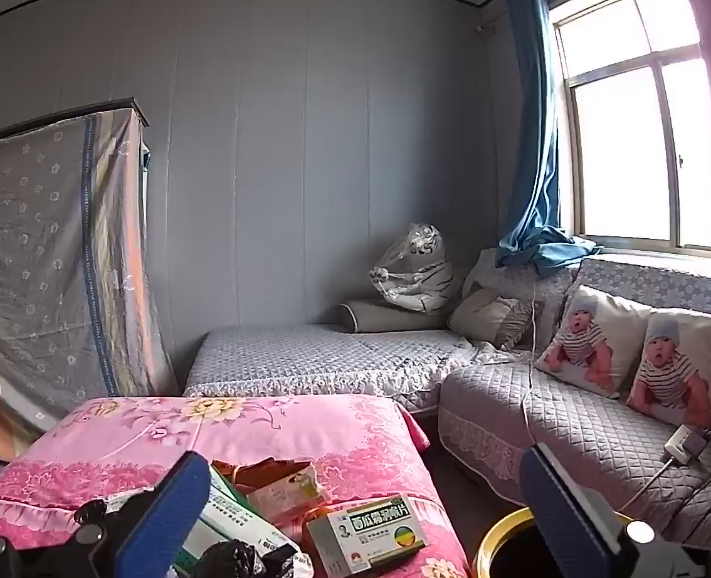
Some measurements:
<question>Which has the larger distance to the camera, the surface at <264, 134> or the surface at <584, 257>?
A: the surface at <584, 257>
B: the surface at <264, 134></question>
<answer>B</answer>
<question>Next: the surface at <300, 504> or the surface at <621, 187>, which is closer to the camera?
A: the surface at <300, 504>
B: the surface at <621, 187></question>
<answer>A</answer>
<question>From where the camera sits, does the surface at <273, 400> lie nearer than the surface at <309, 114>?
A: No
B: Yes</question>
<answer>B</answer>
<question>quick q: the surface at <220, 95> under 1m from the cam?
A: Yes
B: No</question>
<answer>B</answer>
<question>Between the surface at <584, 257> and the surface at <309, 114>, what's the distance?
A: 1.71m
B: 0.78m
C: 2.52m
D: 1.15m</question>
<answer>A</answer>
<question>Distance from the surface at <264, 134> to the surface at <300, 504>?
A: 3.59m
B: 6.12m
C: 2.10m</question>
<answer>C</answer>
